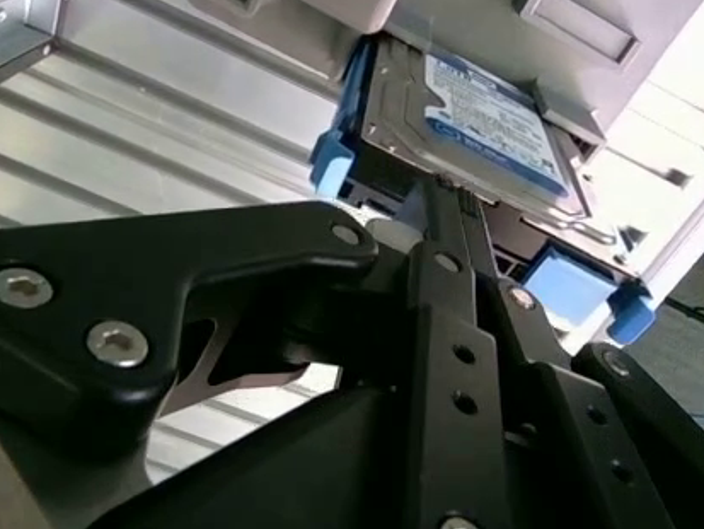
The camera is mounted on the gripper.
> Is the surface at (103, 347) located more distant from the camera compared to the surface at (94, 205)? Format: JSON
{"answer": false}
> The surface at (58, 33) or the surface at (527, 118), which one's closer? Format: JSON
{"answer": "surface at (527, 118)"}
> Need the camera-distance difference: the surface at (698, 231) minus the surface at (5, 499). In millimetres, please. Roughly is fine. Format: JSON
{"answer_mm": 297}
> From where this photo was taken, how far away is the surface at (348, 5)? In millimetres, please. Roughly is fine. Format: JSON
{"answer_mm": 185}
